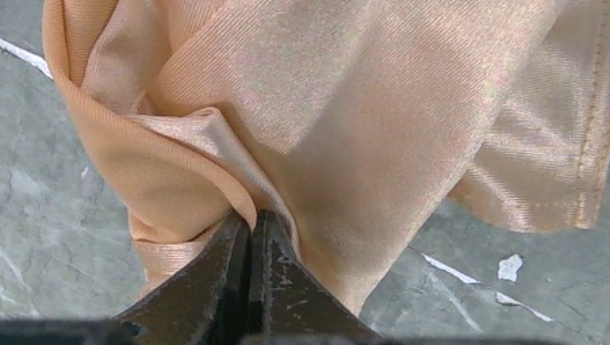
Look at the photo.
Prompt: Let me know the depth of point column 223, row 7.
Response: 4.7 inches

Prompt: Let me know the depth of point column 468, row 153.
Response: 5.2 inches

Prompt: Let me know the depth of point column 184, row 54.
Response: 4.9 inches

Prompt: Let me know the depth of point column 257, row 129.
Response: 5.1 inches

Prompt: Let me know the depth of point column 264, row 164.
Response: 5.4 inches

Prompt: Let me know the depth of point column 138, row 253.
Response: 6.7 inches

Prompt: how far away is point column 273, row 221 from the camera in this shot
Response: 5.2 inches

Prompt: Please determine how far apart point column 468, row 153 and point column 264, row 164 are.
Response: 1.8 inches

